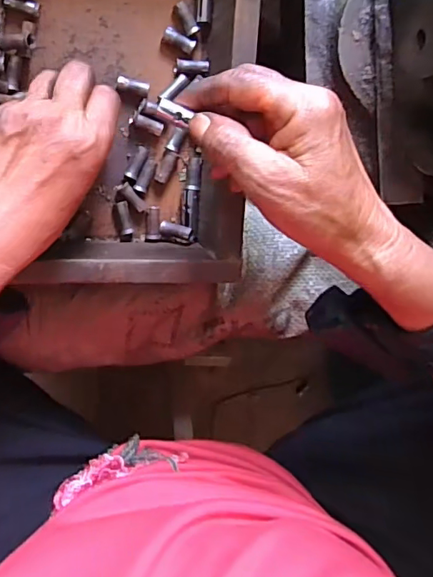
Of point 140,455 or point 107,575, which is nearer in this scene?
point 107,575

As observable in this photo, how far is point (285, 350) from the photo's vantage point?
872mm

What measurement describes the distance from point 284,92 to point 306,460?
1.266 feet

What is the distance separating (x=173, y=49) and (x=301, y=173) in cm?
16.5

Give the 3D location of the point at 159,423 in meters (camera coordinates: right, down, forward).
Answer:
(-0.086, 0.175, 0.740)

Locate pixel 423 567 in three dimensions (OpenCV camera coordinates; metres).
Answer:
(0.139, 0.188, 0.446)

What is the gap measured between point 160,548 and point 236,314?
153 millimetres

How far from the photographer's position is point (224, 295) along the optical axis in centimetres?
39.3

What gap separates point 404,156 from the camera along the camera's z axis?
1.142ft

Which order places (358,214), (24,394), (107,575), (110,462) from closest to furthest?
(358,214), (107,575), (110,462), (24,394)

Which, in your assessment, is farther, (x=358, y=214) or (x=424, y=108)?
(x=424, y=108)

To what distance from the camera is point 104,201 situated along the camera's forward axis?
360 millimetres

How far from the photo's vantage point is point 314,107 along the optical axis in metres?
0.240

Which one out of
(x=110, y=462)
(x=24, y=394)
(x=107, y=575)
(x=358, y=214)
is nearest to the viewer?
(x=358, y=214)

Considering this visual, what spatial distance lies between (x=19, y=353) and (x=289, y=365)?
0.570 m

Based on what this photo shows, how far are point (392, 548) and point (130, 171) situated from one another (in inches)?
13.91

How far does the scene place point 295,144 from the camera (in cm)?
24.5

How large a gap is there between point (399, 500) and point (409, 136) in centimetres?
28.1

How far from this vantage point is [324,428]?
20.45 inches

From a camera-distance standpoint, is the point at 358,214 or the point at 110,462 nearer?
the point at 358,214

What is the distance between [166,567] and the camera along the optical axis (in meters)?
0.310

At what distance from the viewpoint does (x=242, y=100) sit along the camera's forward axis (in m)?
0.251

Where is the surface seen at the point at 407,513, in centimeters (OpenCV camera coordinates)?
(13.5, 15.7, 45.5)
